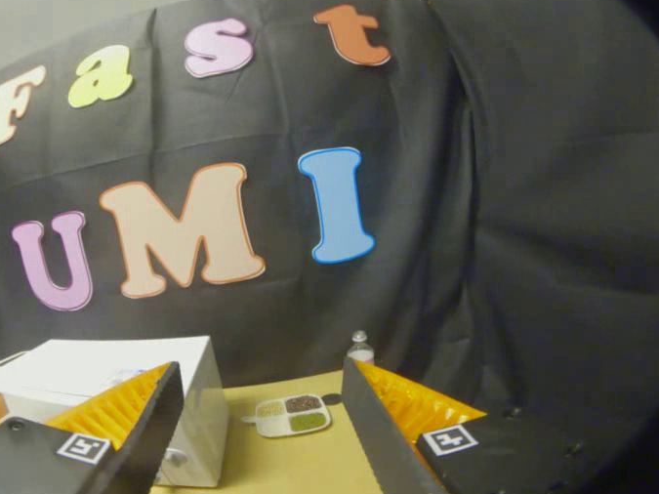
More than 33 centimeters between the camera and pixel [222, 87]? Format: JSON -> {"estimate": true}
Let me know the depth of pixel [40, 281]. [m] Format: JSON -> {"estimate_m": 0.563}
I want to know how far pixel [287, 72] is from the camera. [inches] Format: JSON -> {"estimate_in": 26.4}
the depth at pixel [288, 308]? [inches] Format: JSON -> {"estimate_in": 28.7}
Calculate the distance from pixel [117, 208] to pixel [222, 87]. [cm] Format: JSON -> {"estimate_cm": 42.7}
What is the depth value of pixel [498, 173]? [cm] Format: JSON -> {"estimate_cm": 70.2}
